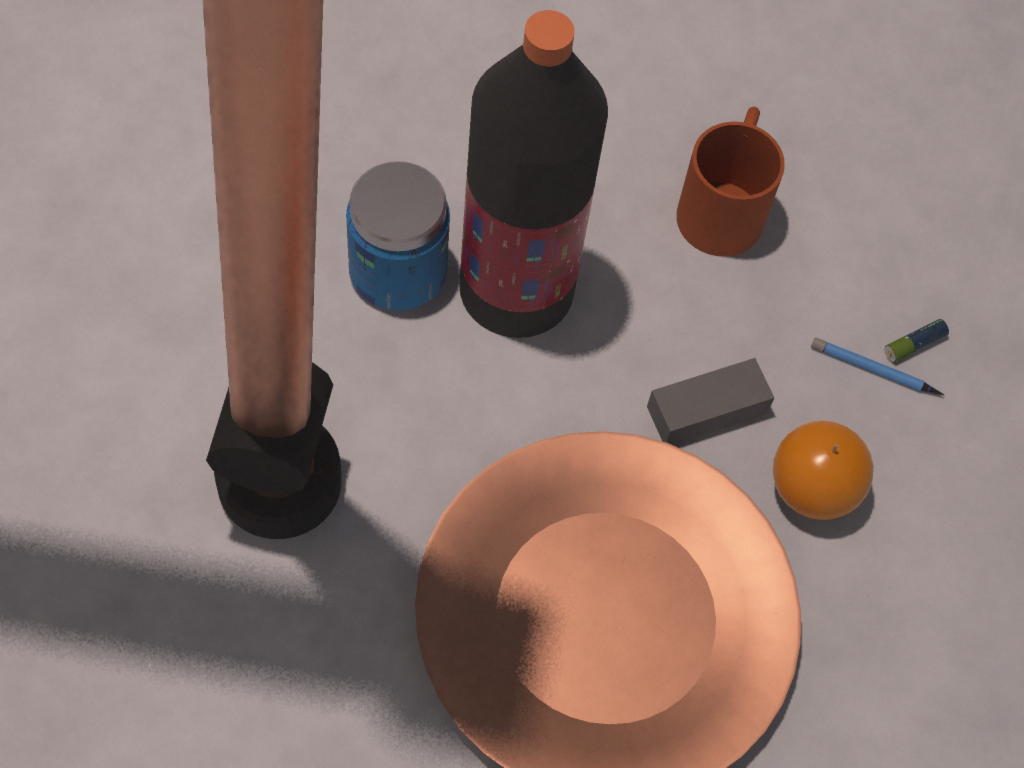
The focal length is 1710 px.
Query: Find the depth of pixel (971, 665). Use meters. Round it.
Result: 1.2m
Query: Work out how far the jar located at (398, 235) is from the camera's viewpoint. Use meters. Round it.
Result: 1.2m
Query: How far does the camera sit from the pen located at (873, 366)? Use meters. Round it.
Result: 1.3m
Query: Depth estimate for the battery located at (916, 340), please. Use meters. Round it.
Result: 1.3m
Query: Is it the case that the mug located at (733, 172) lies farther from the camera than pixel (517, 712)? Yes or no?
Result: yes
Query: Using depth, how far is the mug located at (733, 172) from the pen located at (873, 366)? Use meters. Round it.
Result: 0.2m
